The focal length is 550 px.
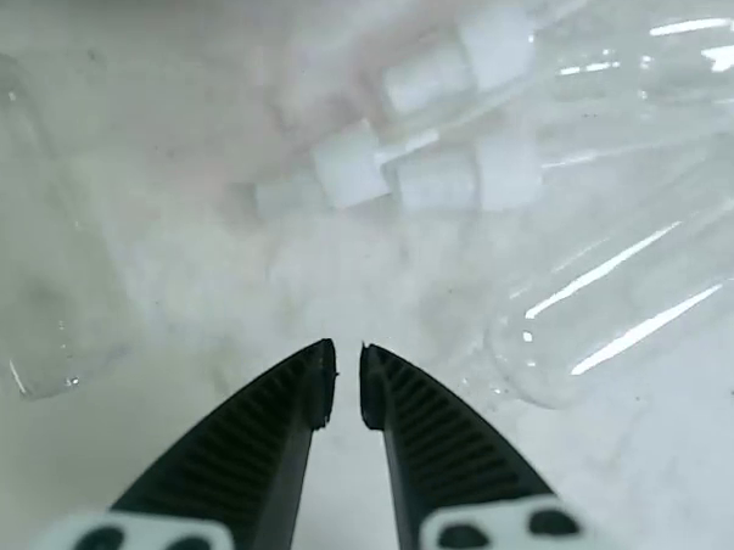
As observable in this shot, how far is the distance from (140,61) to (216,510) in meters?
0.137

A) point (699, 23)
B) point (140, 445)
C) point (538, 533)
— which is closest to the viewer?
point (538, 533)

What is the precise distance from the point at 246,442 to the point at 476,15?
0.422ft

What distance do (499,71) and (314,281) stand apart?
8.7cm

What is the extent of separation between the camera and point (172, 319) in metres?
0.192

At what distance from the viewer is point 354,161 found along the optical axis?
171 mm

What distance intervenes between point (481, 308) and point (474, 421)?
0.087 meters

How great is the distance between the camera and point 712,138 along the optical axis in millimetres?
164

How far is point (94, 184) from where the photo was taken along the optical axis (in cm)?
17.8

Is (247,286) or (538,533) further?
(247,286)

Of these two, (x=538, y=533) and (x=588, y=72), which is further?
(x=588, y=72)

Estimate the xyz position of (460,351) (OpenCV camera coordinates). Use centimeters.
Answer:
(3.3, 2.7, 19.3)

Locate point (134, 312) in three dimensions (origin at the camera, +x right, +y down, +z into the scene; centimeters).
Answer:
(-8.1, 1.3, 19.1)

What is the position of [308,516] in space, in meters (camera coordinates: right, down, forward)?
(-0.023, 0.096, 0.218)

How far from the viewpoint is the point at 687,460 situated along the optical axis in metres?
0.204

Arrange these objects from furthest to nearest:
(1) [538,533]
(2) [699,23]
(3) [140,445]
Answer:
(3) [140,445] → (2) [699,23] → (1) [538,533]

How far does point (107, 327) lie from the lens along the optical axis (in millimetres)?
194

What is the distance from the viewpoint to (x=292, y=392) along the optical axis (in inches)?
4.56

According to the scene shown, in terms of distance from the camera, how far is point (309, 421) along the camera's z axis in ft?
0.388

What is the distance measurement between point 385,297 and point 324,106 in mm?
65

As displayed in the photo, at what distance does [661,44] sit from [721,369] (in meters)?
0.112

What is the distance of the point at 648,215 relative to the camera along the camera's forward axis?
0.566 feet
